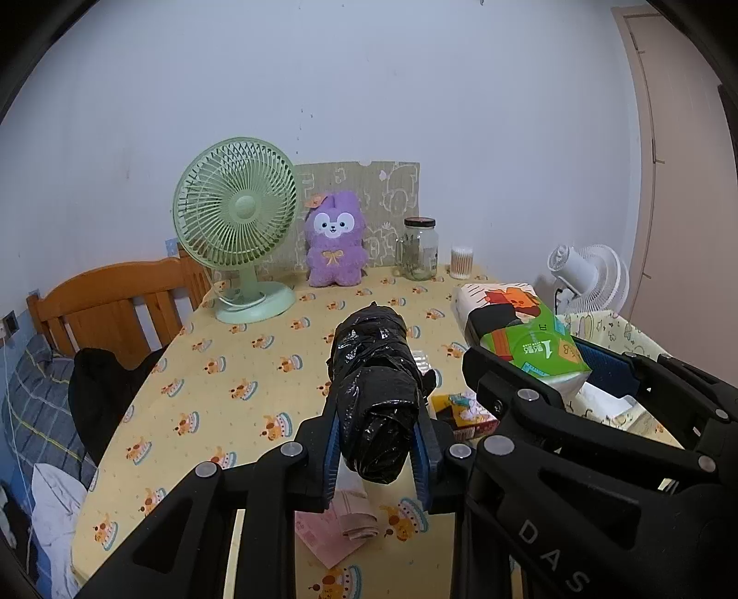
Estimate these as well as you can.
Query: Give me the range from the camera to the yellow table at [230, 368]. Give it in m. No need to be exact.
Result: 0.37
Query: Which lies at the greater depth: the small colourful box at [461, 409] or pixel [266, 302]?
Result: pixel [266, 302]
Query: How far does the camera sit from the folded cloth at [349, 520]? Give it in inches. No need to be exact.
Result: 7
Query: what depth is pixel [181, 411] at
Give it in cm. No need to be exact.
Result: 29
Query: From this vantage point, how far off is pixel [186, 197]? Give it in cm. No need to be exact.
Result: 32
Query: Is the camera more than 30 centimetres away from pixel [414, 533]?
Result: no
